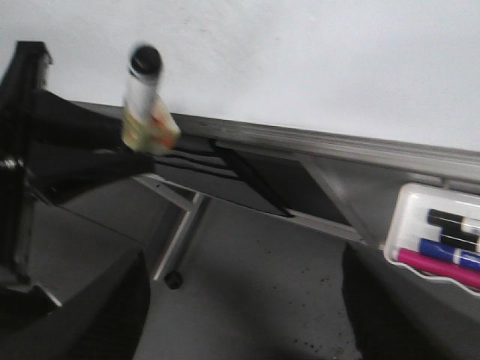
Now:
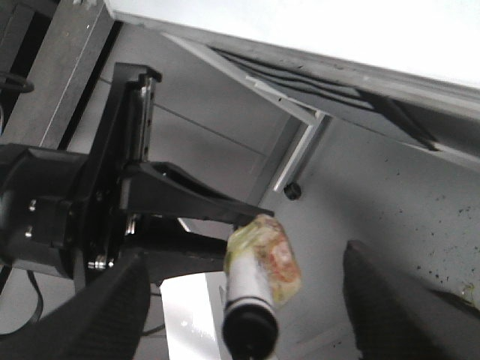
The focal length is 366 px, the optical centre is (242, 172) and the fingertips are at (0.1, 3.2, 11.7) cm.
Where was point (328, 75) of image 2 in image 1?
[194, 131]
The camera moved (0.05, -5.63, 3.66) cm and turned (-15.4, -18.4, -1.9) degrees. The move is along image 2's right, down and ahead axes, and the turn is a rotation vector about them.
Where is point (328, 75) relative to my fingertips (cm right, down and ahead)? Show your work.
Same point in image 1: (194, 131)
Lens distortion: small
With the camera's turn undone = (194, 131) rotated by (15.4, 18.4, 1.9) degrees = (317, 24)
Shift in y = 24 - 75 = -51 px
Pixels from centre = 24 - 172 = -148 px
Depth = (focal length * move down - pixels from centre * move ahead) / shift = (366 * (-5.63) - (-148) * 3.66) / (-51) = (-2060.58 - (-541.68)) / (-51) = -1518.9 / (-51) = 29.8 cm
Right of the camera = (x - centre x) * depth / focal length = (328 - 242) * 29.8 / 366 = 7.0 cm
Down from the camera = (y - centre y) * depth / focal length = (75 - 172) * 29.8 / 366 = -7.9 cm
From the fingertips = (right, down, depth) - fingertips = (7.0, -7.9, 29.8) - (0.1, 3.2, 11.7) = (6.9, -11.1, 18.1) cm
If I closed now, would that point be between the fingertips? no
